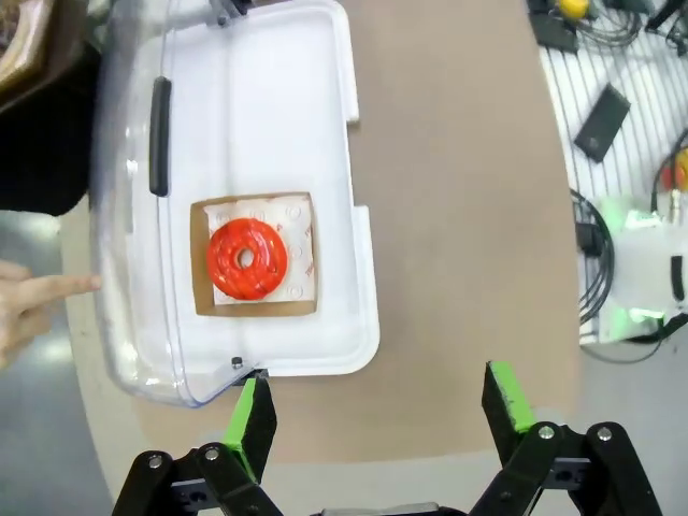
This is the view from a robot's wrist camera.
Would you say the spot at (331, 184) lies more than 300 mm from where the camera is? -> yes
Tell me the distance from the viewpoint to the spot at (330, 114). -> 429 mm
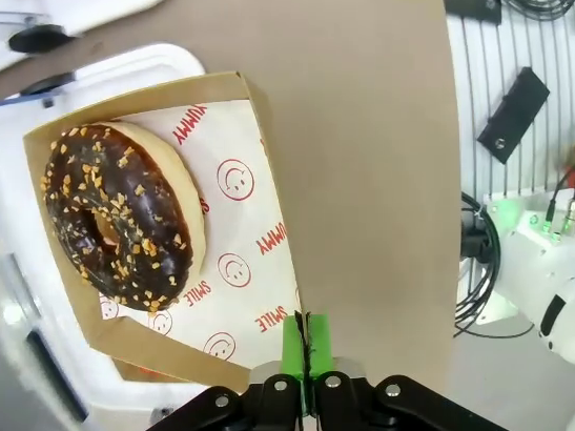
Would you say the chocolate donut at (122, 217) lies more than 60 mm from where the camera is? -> yes
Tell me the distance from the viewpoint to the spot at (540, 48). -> 465 mm
